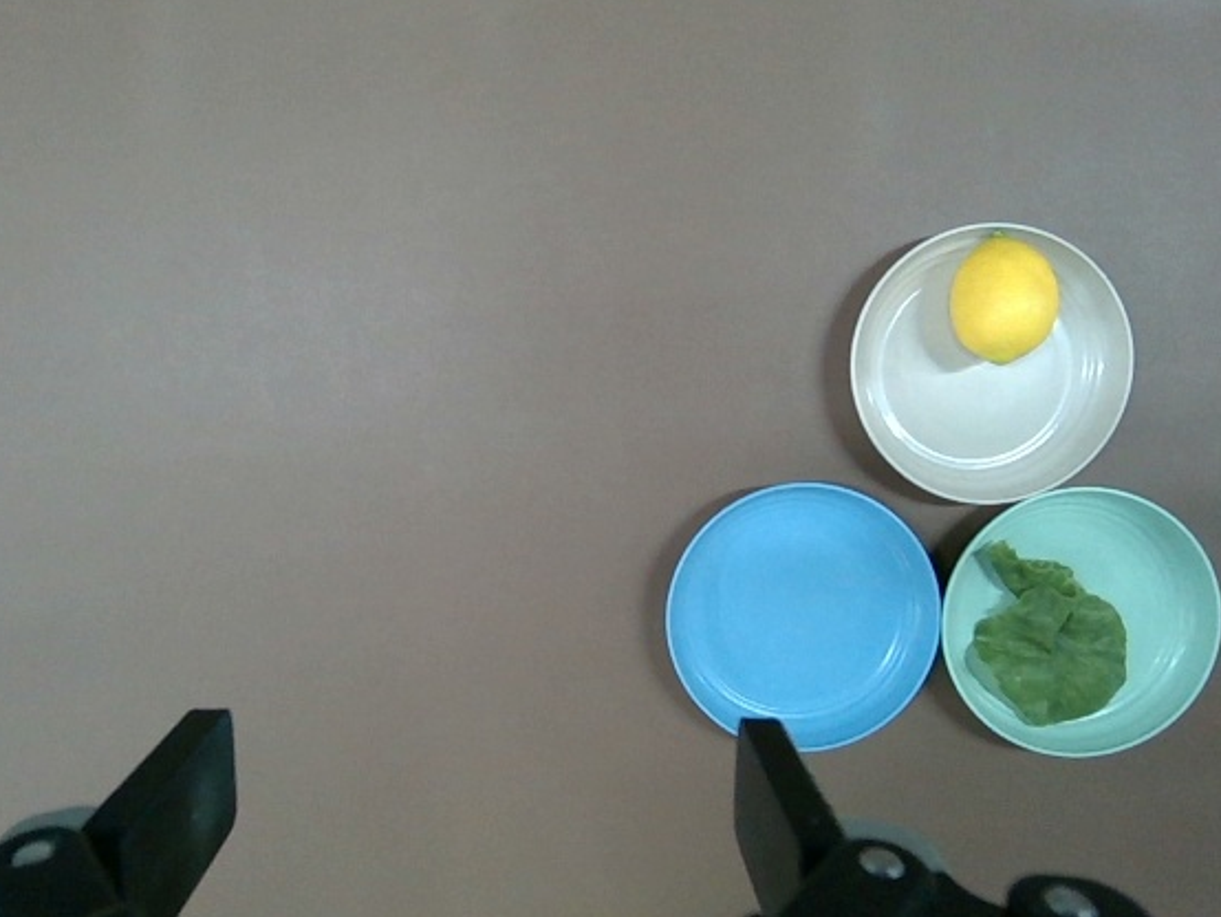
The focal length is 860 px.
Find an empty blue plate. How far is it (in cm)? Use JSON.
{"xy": [803, 618], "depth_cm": 63.2}
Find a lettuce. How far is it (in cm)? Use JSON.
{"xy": [1047, 651], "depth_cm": 61.1}
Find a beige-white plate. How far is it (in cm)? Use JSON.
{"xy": [986, 435], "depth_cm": 61.2}
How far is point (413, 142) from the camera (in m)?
0.629
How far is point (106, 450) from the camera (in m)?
0.653
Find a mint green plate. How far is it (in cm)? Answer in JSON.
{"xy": [1167, 561], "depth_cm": 60.8}
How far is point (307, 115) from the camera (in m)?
0.631
